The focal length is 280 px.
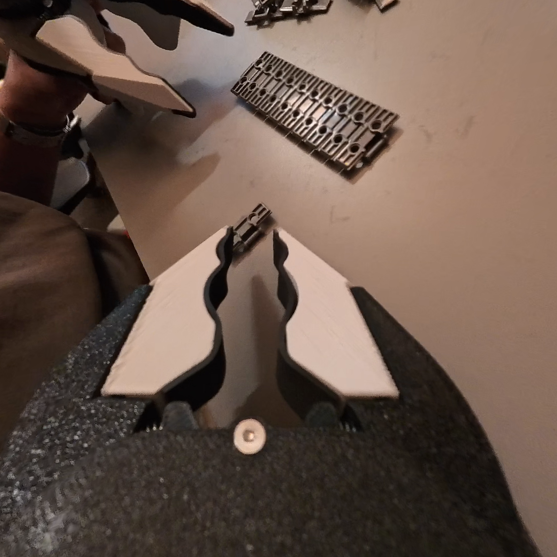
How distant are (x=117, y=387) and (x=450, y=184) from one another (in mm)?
156

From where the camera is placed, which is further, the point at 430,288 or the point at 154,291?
the point at 430,288

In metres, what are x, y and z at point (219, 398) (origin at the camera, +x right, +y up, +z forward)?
(-0.034, -0.065, 0.159)

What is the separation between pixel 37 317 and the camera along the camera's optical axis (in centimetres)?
18.5

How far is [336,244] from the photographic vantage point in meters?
0.15

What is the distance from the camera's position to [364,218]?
0.15 meters

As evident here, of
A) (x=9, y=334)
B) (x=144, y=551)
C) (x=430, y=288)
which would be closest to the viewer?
(x=144, y=551)

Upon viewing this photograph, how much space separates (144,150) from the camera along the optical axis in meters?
0.23

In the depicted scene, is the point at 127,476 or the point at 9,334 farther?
the point at 9,334

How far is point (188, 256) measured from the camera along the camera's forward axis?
107 millimetres

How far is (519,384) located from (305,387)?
0.09 meters

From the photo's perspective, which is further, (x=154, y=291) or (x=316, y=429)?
(x=154, y=291)

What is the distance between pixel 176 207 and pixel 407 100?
16.3cm

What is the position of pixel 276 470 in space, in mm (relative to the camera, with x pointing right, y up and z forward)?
(-1, -32, 51)

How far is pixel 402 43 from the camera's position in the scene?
0.532 feet

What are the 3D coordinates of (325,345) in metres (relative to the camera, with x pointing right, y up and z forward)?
(0.012, -0.017, 0.077)

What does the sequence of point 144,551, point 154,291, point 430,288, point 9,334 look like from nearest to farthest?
point 144,551 < point 154,291 < point 430,288 < point 9,334

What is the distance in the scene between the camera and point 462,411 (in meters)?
0.07

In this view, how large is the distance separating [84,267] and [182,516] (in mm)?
243

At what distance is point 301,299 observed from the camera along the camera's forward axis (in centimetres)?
9.2

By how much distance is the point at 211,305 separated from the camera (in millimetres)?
90

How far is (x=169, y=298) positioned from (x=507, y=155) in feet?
0.52

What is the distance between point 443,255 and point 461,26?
0.13m
